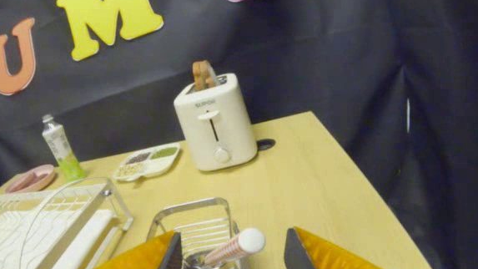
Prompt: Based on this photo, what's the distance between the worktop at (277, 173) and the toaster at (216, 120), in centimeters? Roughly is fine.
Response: 14 cm

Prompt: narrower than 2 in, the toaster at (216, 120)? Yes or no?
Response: no

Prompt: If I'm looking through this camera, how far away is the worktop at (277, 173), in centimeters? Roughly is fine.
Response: 44 cm

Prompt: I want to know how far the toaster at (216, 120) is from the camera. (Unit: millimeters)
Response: 457 mm

